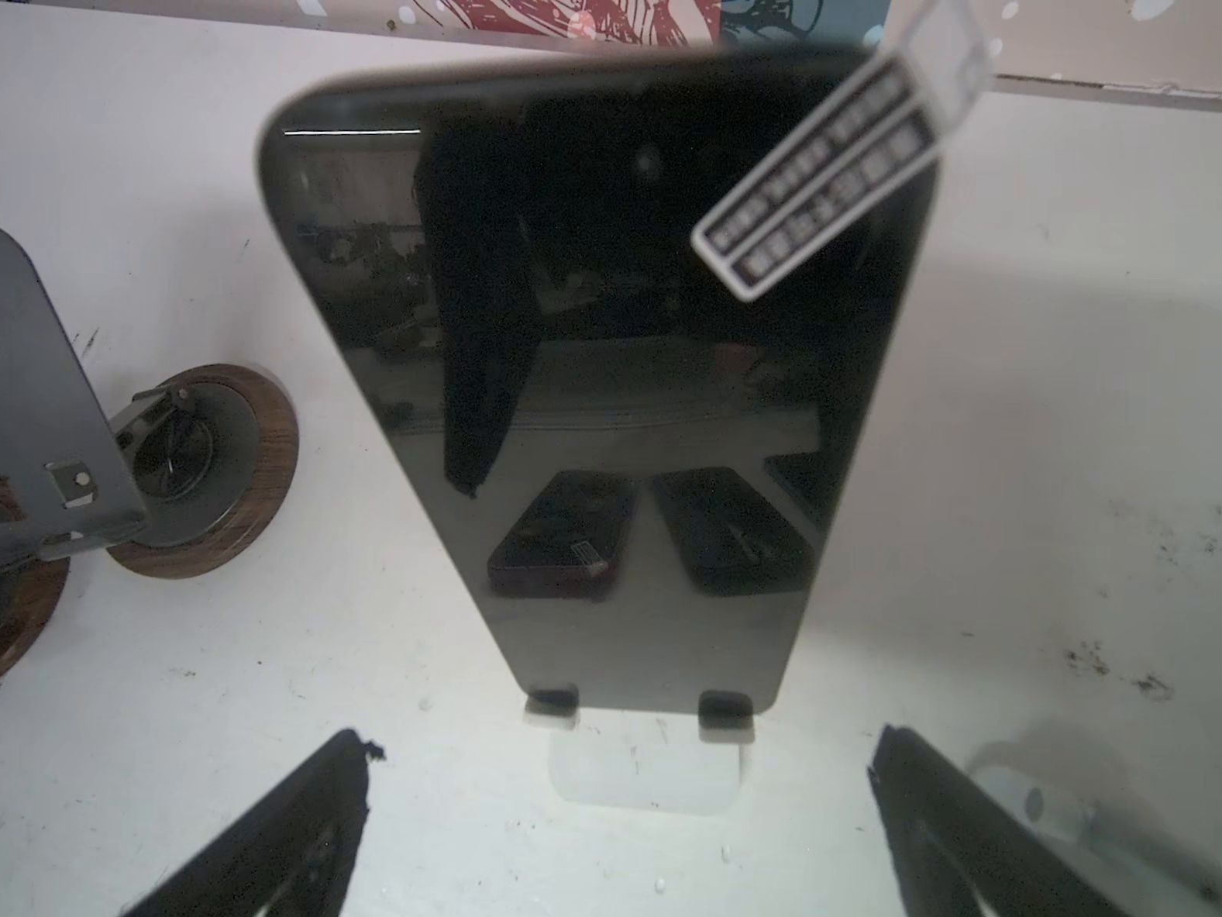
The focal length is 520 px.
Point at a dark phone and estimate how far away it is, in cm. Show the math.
Pixel: (554, 556)
Edges: (515, 523), (621, 549)
Size in pixels = √((621 − 515)² + (549 − 523)²) = 109 px
True size ≈ 2.0 cm
Distance = focal length × true size / size in pixels = 520 × 2.0 / 109 = 9.5 cm
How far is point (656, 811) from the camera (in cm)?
18.2
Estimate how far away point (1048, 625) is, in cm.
18.6
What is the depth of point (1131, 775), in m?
0.17
